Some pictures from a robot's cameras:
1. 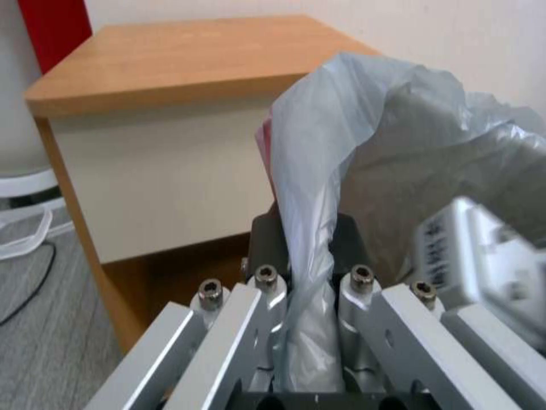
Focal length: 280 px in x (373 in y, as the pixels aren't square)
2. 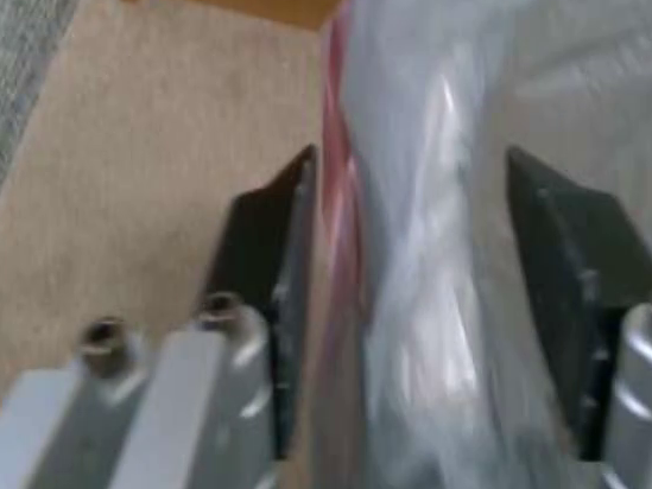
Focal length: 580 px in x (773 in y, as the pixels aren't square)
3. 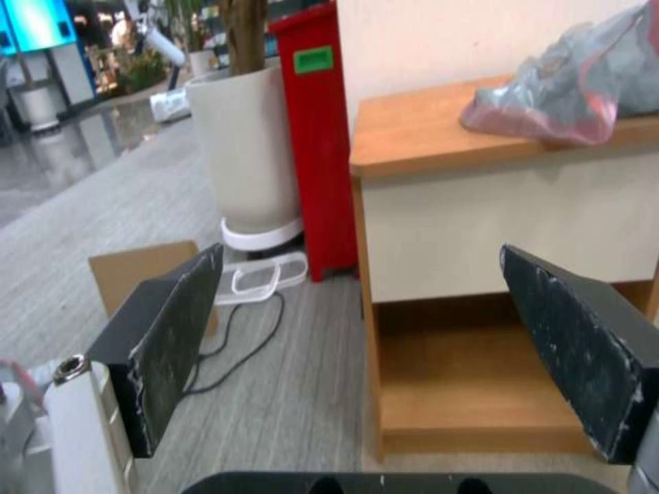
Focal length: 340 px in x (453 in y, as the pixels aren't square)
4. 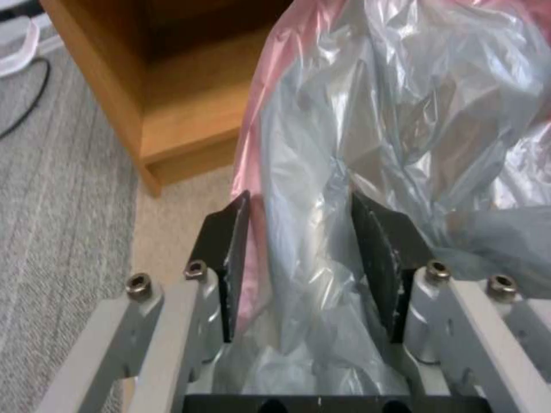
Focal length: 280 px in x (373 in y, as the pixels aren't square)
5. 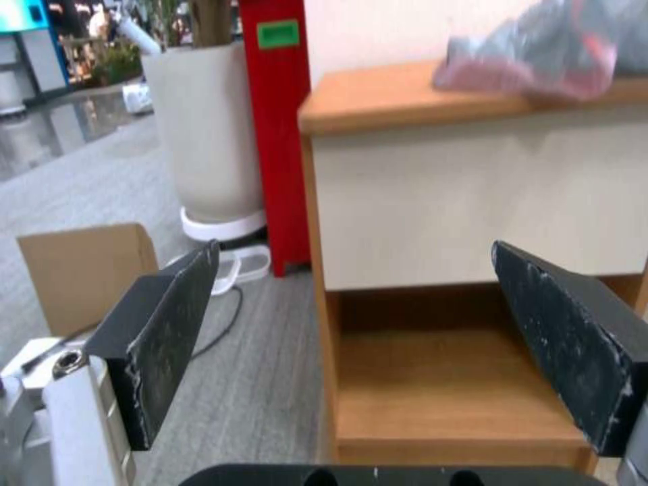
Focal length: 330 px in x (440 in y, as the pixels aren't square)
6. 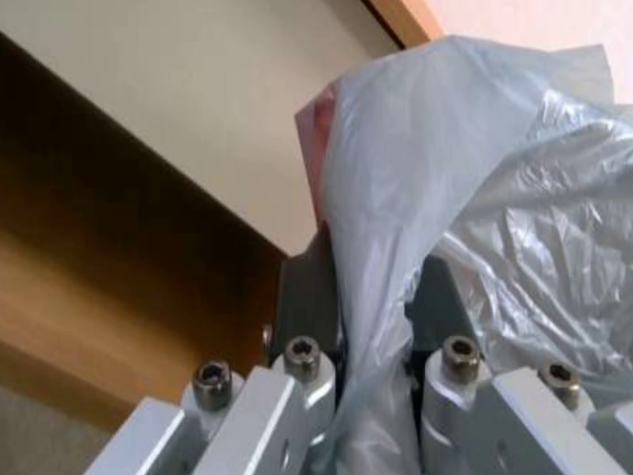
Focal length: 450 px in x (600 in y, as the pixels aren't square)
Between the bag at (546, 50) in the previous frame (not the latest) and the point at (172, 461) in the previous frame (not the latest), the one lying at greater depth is the point at (172, 461) in the previous frame (not the latest).
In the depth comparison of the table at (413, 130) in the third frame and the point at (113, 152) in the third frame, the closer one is the table at (413, 130) in the third frame.
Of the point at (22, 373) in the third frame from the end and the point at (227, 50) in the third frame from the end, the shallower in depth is the point at (22, 373) in the third frame from the end.
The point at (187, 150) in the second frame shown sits 16.4 in from the camera.
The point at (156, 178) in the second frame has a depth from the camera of 15.9 in.
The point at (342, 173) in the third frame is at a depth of 37.4 in.
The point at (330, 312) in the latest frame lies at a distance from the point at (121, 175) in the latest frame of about 20.9 in.
